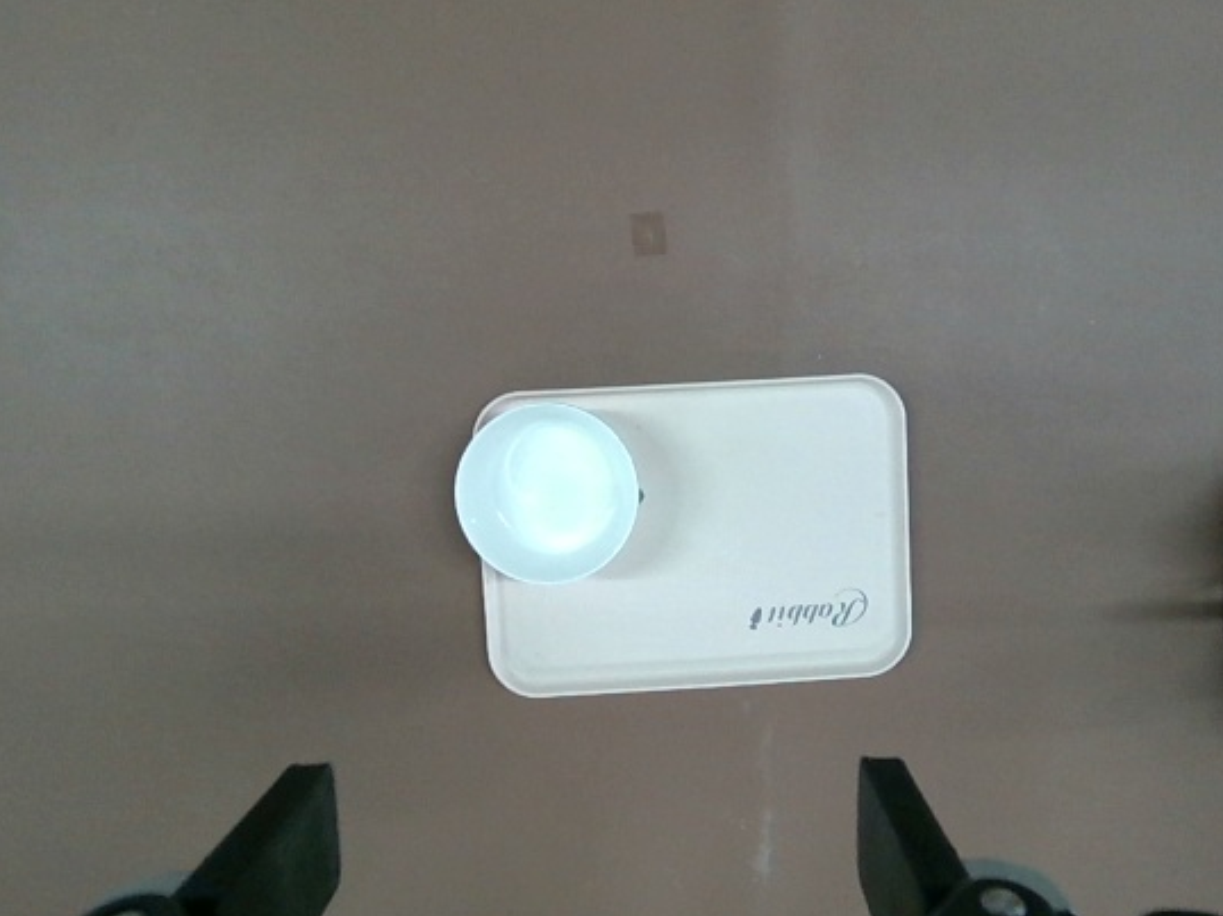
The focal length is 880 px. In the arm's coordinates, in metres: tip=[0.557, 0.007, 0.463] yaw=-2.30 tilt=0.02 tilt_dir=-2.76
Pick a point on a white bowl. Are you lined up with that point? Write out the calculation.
White bowl: at (546, 489)
Going straight down, the gripper lands at: (630, 479)
Error right in the picture: about -0.058 m
Error up in the picture: about -0.010 m
Picture right, in the arm's axes = (cos(yaw), sin(yaw)) = (cos(-2.30), sin(-2.30)) = (-0.666, -0.746)
Picture up, in the arm's axes = (-sin(yaw), cos(yaw)) = (0.746, -0.666)
Move = error right * picture right + error up * picture up = -0.058 * (-0.666, -0.746) + (-0.010) * (0.746, -0.666) = (0.031, 0.050) m
Target = tip + move = (0.557, 0.007) + (0.031, 0.050) = (0.588, 0.057) m
Distance to move = sqrt(0.031^2 + 0.050^2) = 0.059 m
Lined up (within 0.02 m)? 0.059 >= 0.02, so no
